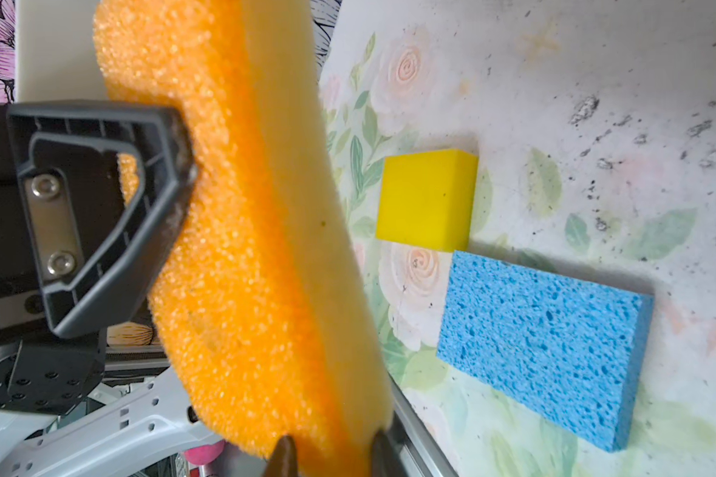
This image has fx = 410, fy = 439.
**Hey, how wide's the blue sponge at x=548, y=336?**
Probably around 75mm.

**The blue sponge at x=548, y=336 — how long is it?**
I make the blue sponge at x=548, y=336 about 120mm.

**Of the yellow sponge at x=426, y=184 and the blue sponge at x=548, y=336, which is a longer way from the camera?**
The farther one is the yellow sponge.

